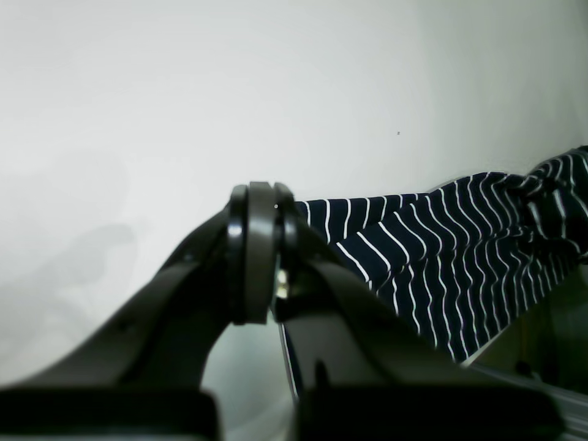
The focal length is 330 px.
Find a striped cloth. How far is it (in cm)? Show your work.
Pixel: (462, 250)
Opposite edges: (466, 177), (497, 334)
Span in the image = √((497 - 466)² + (334 - 177)²) = 160 px
True span ≈ 21.0 cm
Distance = focal length · true span / span in the image = 330 · 21.0 / 160 = 43.3 cm
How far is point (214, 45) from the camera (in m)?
0.254
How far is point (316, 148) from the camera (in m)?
0.304
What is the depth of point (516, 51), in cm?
49.6
